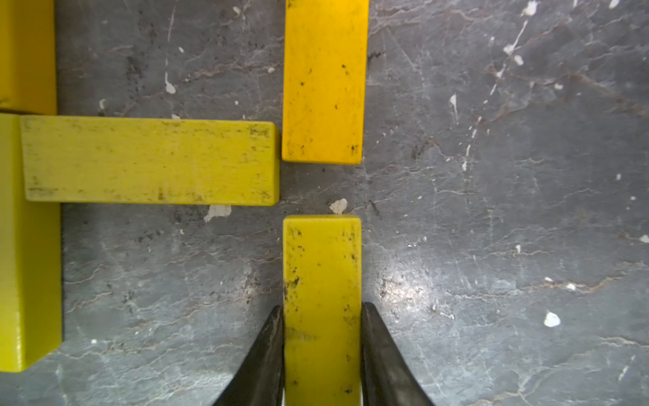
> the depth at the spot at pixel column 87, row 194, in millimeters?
81
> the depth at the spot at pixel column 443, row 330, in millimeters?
105
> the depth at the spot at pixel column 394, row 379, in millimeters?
59
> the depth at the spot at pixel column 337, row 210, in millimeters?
99
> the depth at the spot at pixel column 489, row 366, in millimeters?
107
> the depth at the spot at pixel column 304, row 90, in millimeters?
80
